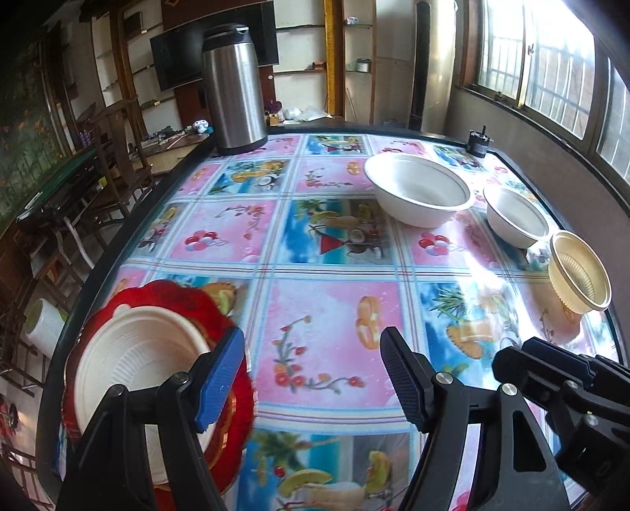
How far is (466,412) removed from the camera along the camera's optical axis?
2.12 inches

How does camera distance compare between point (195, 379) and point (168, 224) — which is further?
point (168, 224)

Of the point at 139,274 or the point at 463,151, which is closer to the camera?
the point at 139,274

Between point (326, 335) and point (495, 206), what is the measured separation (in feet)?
1.11

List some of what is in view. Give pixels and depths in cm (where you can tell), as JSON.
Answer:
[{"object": "table", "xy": [326, 314], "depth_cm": 22.1}, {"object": "red plate", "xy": [184, 302], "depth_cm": 18.4}, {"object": "steel thermos jug", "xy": [234, 86], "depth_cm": 38.1}, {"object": "cream ribbed bowl", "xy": [579, 271]}, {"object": "paper roll", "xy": [43, 330]}, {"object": "large white bowl", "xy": [417, 188], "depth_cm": 33.5}]

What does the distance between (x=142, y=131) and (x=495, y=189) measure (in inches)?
125.27

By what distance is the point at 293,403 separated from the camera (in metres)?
0.17

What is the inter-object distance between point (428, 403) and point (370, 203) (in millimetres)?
299

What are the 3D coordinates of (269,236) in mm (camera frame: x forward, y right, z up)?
(293, -53, 36)

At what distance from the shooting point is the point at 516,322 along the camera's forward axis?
0.635 feet

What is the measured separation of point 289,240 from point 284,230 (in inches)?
0.77

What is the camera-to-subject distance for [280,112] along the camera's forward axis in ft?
6.29

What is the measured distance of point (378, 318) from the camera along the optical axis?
0.703ft

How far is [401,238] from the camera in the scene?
11.04 inches

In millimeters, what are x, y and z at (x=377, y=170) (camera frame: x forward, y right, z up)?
(306, 89, 132)

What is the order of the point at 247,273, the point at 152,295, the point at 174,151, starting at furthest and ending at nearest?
the point at 174,151, the point at 247,273, the point at 152,295

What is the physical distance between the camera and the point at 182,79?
158.7cm

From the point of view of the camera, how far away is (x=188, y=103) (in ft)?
6.12
